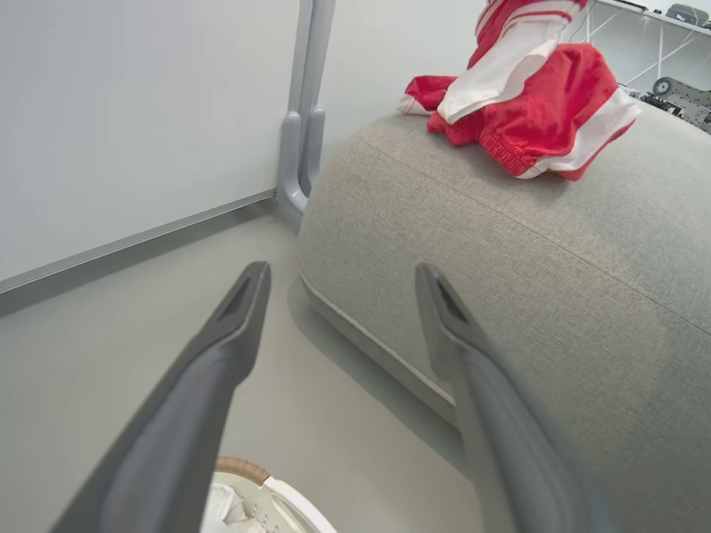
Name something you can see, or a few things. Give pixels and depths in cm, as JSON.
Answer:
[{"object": "grey seat", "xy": [598, 281], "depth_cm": 31.1}, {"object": "grey post", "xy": [304, 110], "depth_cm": 67.1}]

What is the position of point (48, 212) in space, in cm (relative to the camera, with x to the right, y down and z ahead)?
(-39.4, -6.9, 42.6)

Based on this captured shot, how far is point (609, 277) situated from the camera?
1.016 ft

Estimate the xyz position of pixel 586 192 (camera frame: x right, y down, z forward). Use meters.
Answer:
(0.225, -0.072, 0.357)

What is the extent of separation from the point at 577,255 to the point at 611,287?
0.036 meters

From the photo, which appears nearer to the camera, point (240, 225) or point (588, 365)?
point (588, 365)

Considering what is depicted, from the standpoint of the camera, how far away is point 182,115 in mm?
492

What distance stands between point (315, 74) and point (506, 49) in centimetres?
40.1

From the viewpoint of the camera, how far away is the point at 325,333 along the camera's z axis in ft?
1.938

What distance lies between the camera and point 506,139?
33.2 centimetres

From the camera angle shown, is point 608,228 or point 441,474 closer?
point 608,228

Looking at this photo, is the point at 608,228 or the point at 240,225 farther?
the point at 240,225

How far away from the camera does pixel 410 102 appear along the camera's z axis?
0.431 metres

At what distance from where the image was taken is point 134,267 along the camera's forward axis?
0.587m

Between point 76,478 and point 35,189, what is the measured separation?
0.338 meters

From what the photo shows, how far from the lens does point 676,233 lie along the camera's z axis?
0.336 meters

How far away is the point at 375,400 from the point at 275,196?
45.0cm

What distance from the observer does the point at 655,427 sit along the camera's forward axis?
0.304m
